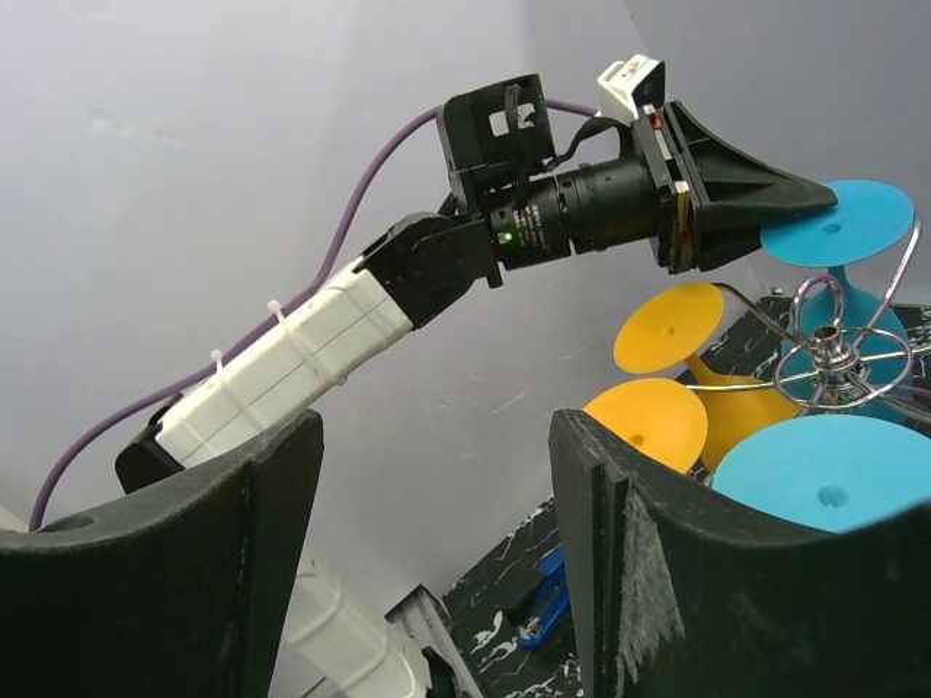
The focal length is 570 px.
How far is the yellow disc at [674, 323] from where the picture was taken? It's roughly 35.5 cm from the lens.
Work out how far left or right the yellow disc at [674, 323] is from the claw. My estimate is 14.0 cm to the right.
